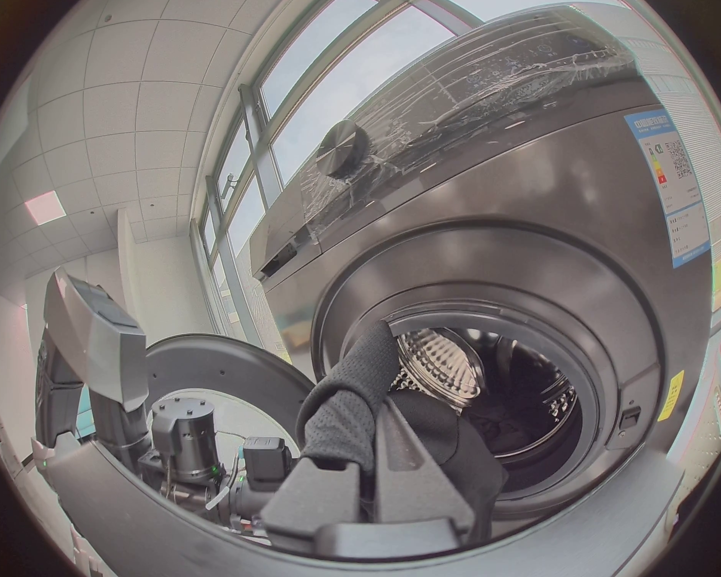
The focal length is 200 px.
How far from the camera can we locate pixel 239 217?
1.96 meters

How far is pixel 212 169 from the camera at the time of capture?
211.8cm

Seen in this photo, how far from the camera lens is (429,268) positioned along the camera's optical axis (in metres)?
0.17

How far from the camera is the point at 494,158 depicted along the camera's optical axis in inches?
4.09

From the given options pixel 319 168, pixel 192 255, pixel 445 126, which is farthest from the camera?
pixel 192 255

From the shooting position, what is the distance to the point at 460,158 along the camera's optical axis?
117mm

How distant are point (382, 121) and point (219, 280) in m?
3.55

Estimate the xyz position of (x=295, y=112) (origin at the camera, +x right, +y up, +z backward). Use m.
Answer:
(-0.483, 1.302, -1.125)

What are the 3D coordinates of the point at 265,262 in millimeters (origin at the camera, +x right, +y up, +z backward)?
(-156, 44, -309)

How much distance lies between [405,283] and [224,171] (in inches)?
114.53

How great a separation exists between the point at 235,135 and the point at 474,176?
2.68 m

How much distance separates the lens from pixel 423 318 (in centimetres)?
17.6

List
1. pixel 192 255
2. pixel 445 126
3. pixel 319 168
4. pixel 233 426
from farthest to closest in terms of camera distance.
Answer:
pixel 192 255 → pixel 233 426 → pixel 319 168 → pixel 445 126

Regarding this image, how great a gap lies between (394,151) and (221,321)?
11.536 ft

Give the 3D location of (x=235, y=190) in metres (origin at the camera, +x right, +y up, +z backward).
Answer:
(-1.333, 1.046, -1.779)

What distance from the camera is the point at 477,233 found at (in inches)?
5.14

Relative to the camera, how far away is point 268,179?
4.132 feet

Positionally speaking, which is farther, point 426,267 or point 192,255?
point 192,255

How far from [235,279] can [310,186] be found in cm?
257.5

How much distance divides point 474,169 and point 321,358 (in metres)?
0.31

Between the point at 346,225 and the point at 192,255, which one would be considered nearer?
the point at 346,225

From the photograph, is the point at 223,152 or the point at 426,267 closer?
the point at 426,267

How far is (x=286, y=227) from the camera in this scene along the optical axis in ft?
0.83
